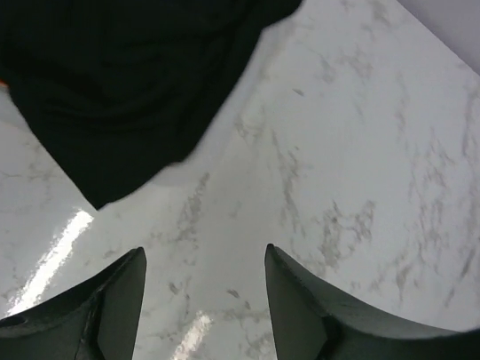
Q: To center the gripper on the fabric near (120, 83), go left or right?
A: left
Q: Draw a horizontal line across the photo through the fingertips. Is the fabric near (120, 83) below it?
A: no
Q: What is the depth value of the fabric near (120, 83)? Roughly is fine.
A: 24 cm
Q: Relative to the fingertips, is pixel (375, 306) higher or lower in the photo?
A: lower
